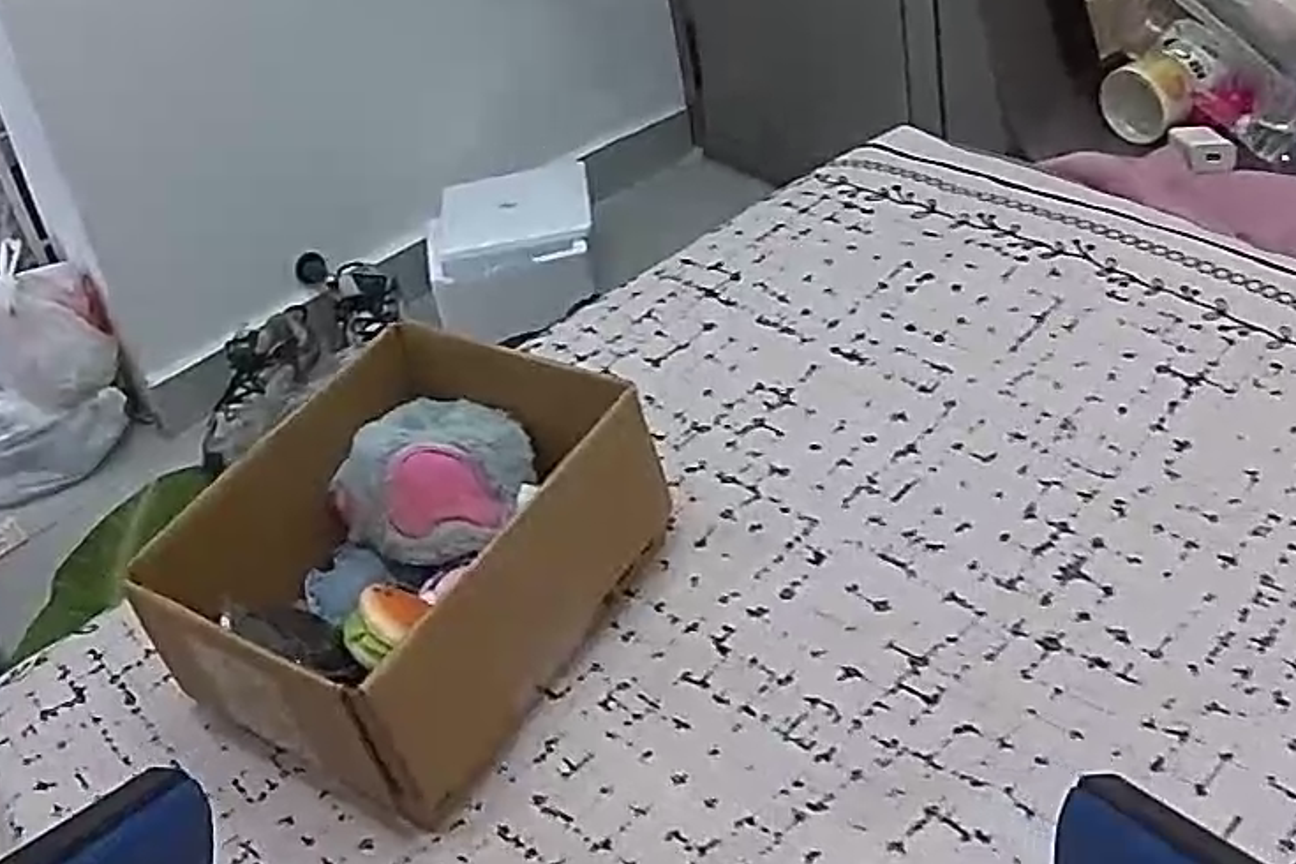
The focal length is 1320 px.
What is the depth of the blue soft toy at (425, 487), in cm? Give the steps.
Actual size: about 8.4 cm
Edges: (381, 554), (481, 404)
Size in the image = sqrt((481 - 381)^2 + (554 - 404)^2) = 180 px
Depth = focal length * actual size / size in the image = 1320 * 8.4 / 180 = 61.6 cm
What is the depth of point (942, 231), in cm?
77.6
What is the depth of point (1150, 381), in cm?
63.7
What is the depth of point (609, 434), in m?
0.559
